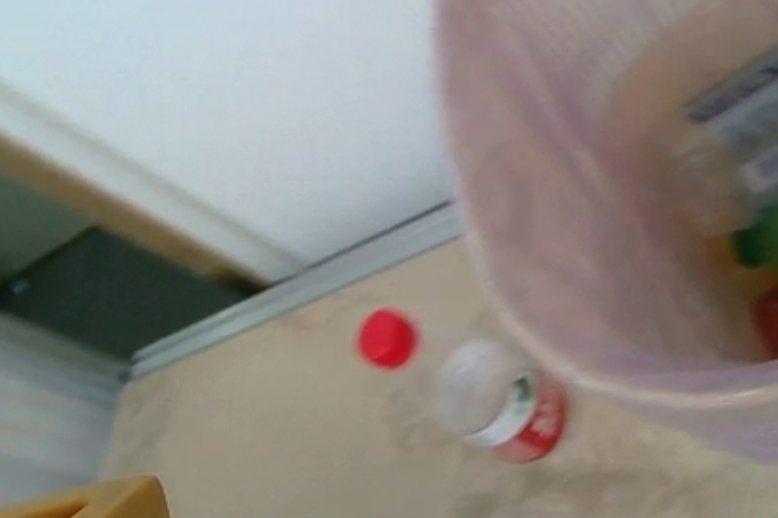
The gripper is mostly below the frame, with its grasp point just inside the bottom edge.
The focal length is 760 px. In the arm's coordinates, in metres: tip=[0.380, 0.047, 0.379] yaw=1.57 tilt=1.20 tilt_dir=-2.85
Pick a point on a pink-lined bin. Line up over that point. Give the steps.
Pink-lined bin: at (626, 262)
Spot straight below the gripper: below the picture
Gap right in the picture ≈ -0.038 m
Gap up in the picture ≈ 0.137 m
Picture right, in the arm's axes = (cos(yaw), sin(yaw)) = (cos(1.57), sin(1.57)) = (0.001, 1.000)
Picture up, in the arm's axes = (-sin(yaw), cos(yaw)) = (-1.000, 0.001)
Move = gap right * picture right + gap up * picture up = -0.038 * (0.001, 1.000) + 0.137 * (-1.000, 0.001) = (-0.137, -0.038) m
New position = tip + move = (0.380, 0.047) + (-0.137, -0.038) = (0.243, 0.009) m
Length of the move = sqrt((-0.137)^2 + (-0.038)^2) = 0.142 m
Lined up before moving (within 0.02 m)? 0.142 >= 0.02, so no
